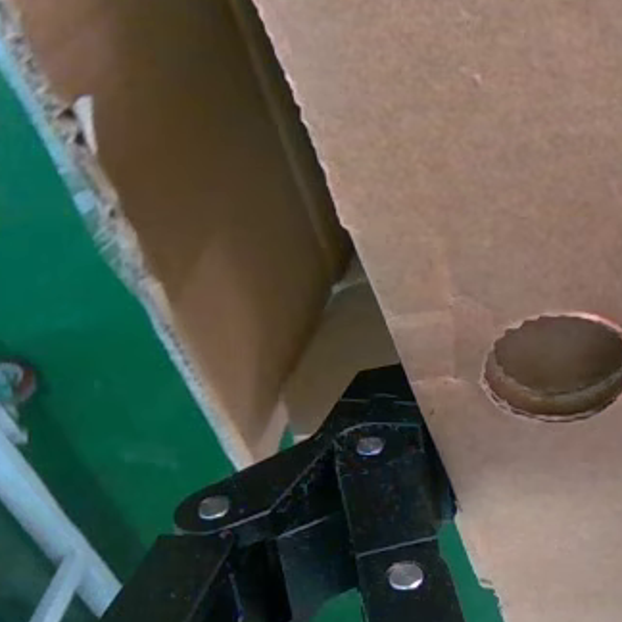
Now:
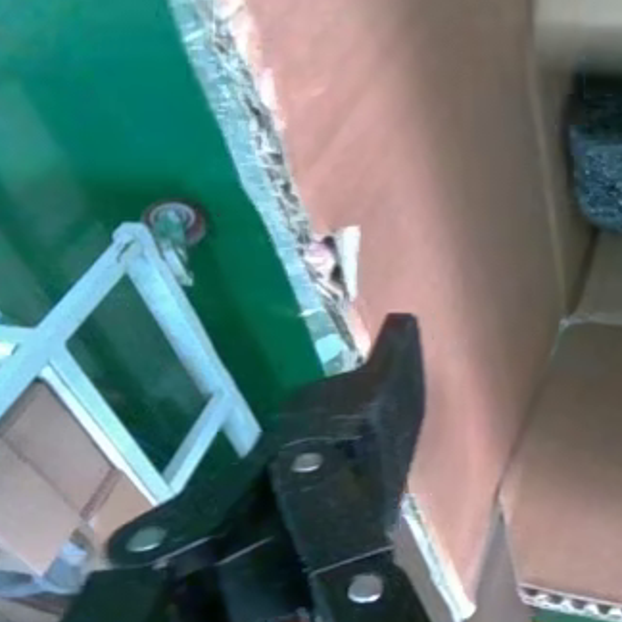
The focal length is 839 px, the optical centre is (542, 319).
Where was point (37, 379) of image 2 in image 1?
out of view
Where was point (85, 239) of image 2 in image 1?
out of view
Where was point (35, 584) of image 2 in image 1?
out of view
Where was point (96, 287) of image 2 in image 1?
out of view
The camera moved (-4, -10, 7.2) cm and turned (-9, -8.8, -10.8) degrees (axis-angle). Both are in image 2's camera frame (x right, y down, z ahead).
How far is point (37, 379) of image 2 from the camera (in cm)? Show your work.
Same point in image 1: out of view, so can't triangulate
Depth by eye ≈ 110.3 cm
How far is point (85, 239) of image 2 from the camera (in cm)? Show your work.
Same point in image 1: out of view, so can't triangulate
Depth by eye ≈ 155.4 cm
